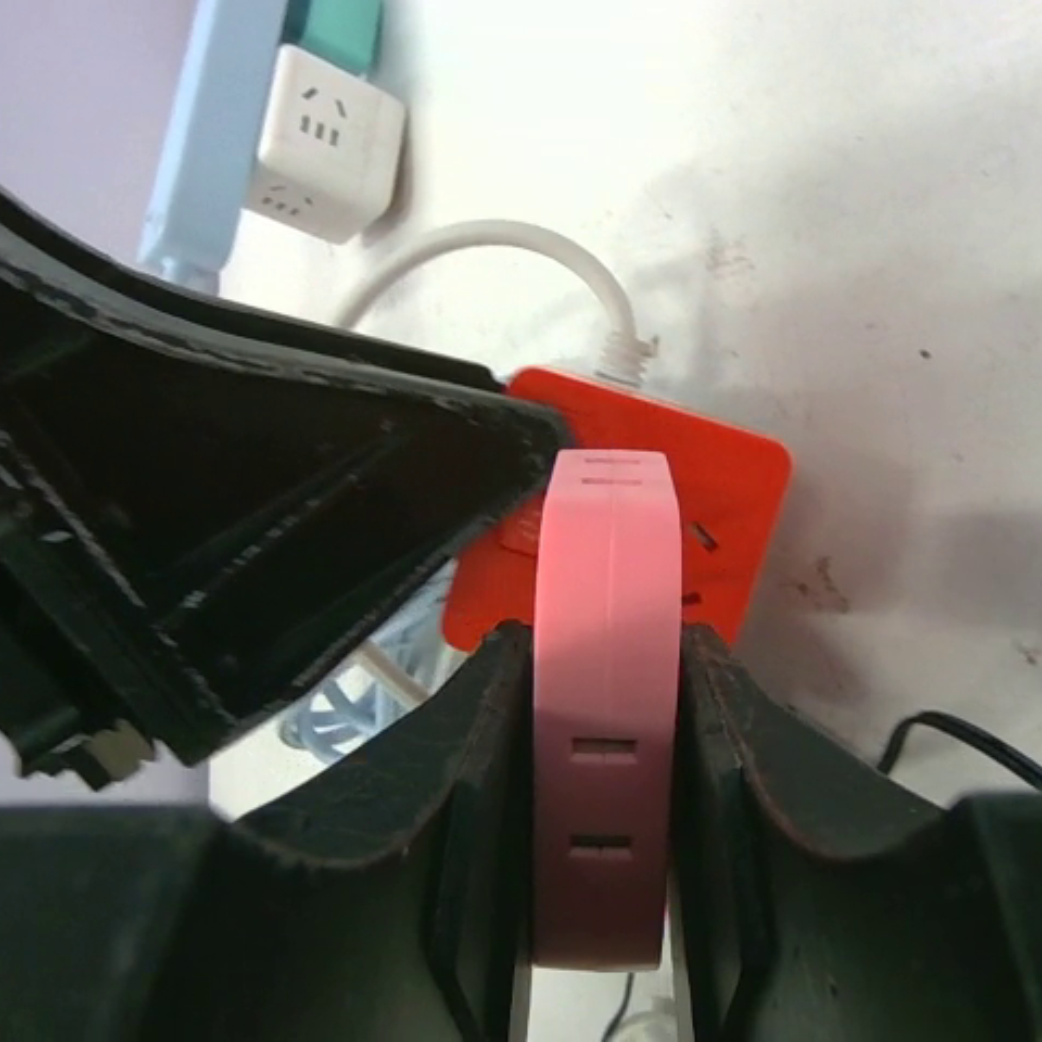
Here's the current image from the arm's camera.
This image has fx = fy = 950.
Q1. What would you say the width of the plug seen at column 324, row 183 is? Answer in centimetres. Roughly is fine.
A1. 6 centimetres or so.

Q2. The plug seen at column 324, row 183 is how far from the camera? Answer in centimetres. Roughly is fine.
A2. Its depth is about 40 centimetres.

